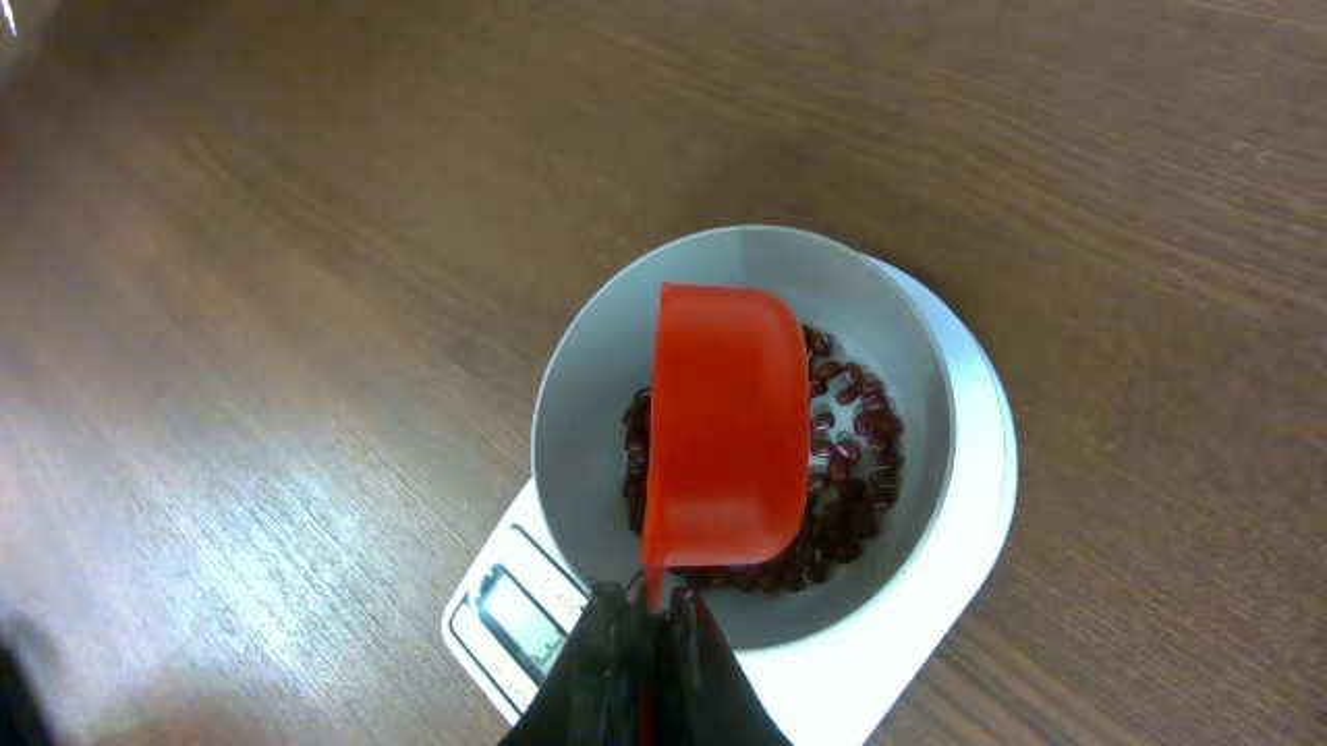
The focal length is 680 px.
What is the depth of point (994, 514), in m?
0.20
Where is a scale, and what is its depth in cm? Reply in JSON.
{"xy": [832, 680], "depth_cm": 21.3}
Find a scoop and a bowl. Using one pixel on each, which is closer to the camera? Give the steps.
Scoop: at (730, 403), depth: about 10.1 cm
Bowl: at (784, 260), depth: about 20.3 cm
Compare the depths: 10.1 < 20.3
Answer: scoop
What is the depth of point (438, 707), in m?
0.29
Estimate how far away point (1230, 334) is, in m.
0.22
